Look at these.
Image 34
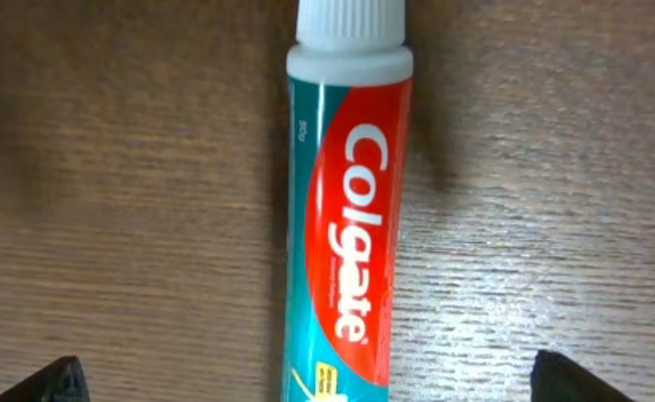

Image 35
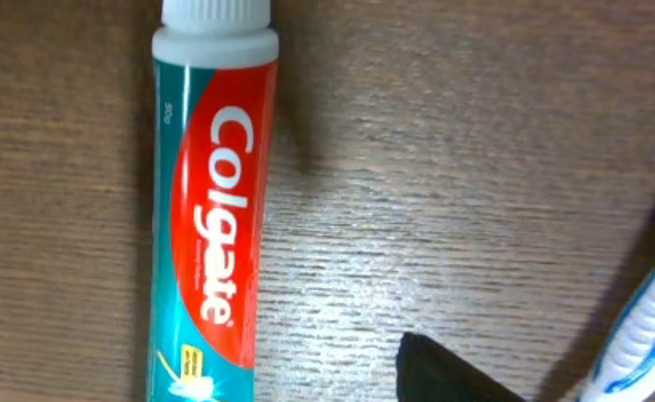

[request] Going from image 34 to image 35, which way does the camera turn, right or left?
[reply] Right.
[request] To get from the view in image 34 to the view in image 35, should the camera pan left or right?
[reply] Right.
